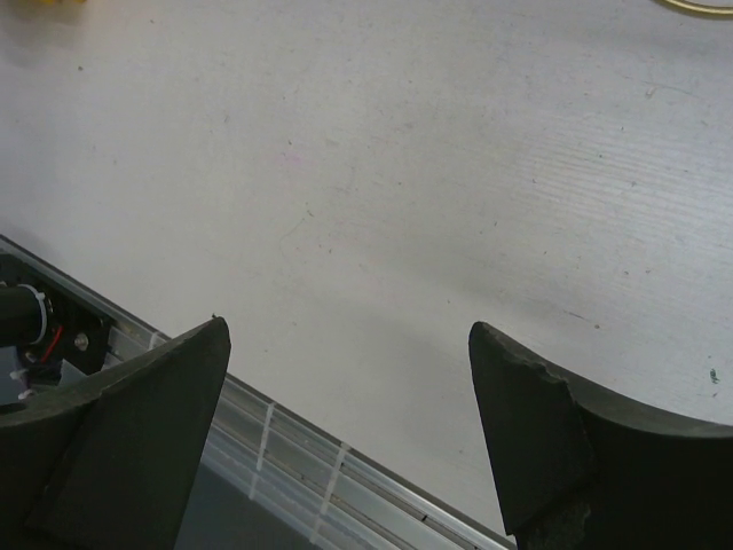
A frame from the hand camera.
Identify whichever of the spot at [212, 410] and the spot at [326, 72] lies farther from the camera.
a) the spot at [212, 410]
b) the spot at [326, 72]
b
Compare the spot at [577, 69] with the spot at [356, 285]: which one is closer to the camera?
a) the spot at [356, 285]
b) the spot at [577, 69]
b
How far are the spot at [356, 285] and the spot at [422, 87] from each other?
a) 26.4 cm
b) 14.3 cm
b
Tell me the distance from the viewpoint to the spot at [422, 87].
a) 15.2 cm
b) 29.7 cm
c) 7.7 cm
b
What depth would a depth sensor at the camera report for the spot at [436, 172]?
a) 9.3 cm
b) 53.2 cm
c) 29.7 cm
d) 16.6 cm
c
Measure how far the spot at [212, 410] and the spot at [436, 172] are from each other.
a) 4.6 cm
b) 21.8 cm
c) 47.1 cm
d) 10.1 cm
b
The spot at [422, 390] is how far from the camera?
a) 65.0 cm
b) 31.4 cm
b
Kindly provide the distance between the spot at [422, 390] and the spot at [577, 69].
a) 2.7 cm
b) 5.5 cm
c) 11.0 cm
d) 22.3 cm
d
